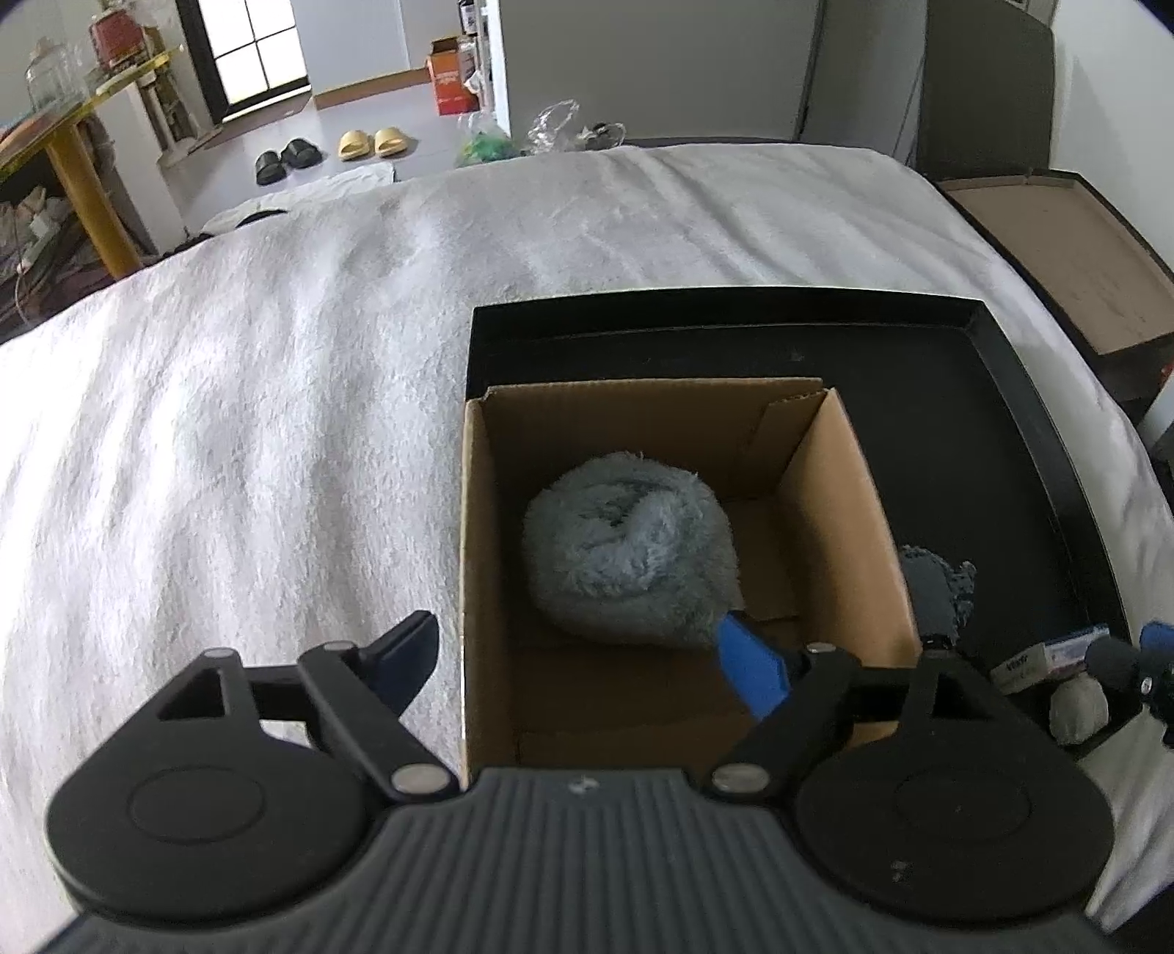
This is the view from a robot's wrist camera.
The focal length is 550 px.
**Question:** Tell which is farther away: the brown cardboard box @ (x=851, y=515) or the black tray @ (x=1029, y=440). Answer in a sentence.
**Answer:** Measured from the camera, the farther of the brown cardboard box @ (x=851, y=515) and the black tray @ (x=1029, y=440) is the black tray.

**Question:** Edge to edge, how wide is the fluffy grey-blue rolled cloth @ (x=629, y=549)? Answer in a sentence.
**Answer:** The fluffy grey-blue rolled cloth @ (x=629, y=549) has a width of 8.5 centimetres.

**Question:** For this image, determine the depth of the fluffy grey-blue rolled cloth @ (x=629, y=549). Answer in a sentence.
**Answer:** The depth of the fluffy grey-blue rolled cloth @ (x=629, y=549) is 19.4 centimetres.

